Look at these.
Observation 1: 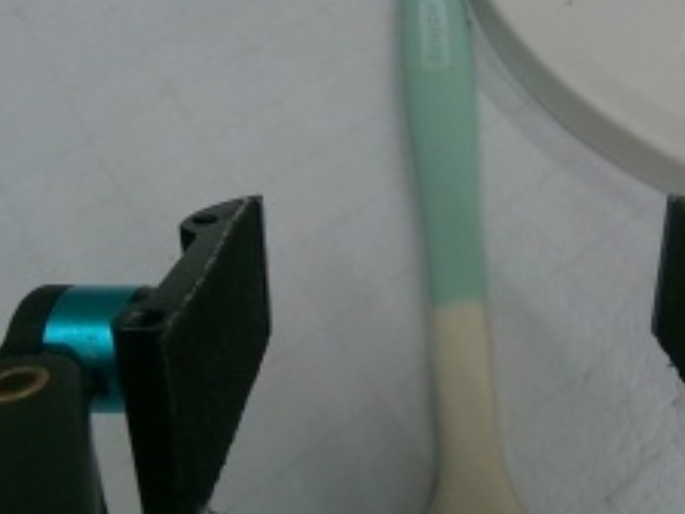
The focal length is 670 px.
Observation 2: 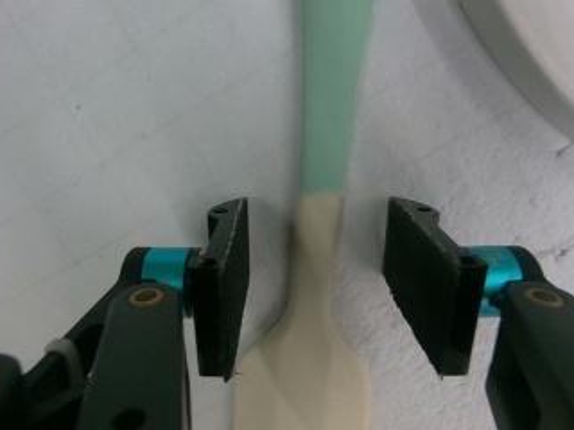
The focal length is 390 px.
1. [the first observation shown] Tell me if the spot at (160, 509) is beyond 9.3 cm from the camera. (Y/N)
N
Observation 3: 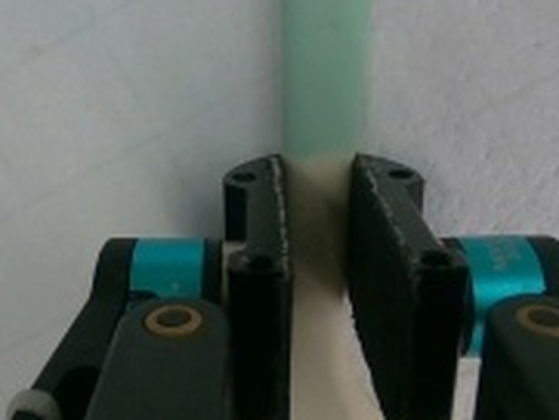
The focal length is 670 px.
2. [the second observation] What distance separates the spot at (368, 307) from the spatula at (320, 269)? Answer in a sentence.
The direct distance between the spot at (368, 307) and the spatula at (320, 269) works out to 1.9 cm.
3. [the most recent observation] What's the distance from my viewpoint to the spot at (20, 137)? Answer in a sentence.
The z-distance from the camera to the spot at (20, 137) is 10.4 cm.
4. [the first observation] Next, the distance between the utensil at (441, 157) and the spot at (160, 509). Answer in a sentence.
A straight line from the utensil at (441, 157) to the spot at (160, 509) would be 10.4 cm long.
